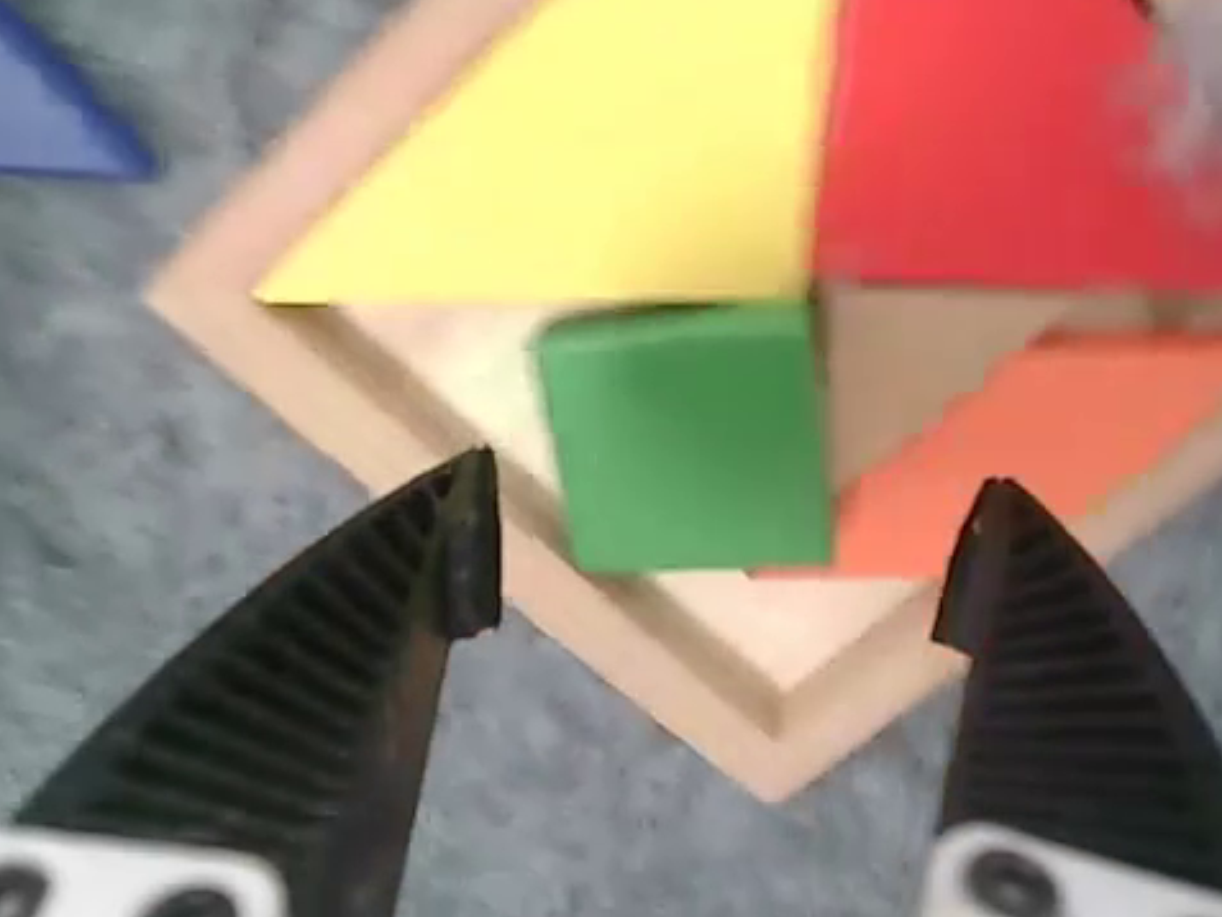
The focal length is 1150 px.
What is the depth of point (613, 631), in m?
0.165
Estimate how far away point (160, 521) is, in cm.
16.8
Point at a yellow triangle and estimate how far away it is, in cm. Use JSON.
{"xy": [621, 154], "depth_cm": 14.0}
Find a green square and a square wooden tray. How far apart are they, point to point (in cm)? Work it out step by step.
Green square: at (685, 413), depth ≈ 14.9 cm
Square wooden tray: at (769, 682), depth ≈ 17.8 cm
Difference in the image plane ≈ 4.6 cm
Depth difference = 17.8 - 14.9 = 2.9 cm
Distance = √(difference in the image plane² + depth difference²) = √(4.6² + 2.9²) = 5.4 cm
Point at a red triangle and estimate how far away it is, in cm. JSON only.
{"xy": [992, 142], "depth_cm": 14.1}
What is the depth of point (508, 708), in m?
0.180
